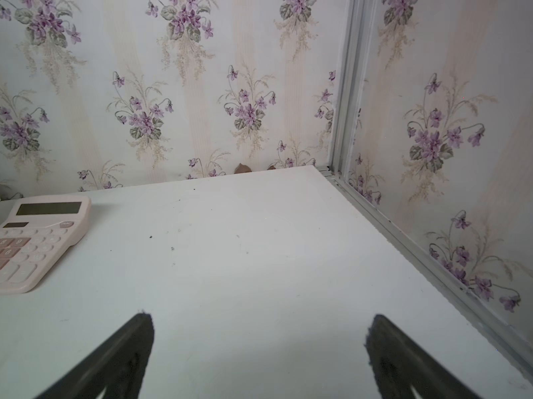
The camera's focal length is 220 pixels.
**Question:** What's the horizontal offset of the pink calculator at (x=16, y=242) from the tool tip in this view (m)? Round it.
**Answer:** 0.32 to the left

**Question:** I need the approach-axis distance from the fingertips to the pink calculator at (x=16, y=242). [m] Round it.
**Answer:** 0.18

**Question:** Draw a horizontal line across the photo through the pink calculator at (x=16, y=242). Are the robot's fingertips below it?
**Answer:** yes

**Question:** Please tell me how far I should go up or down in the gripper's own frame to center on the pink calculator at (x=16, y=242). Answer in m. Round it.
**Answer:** 0.09 down

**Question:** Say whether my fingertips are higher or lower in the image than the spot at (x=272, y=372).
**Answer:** higher

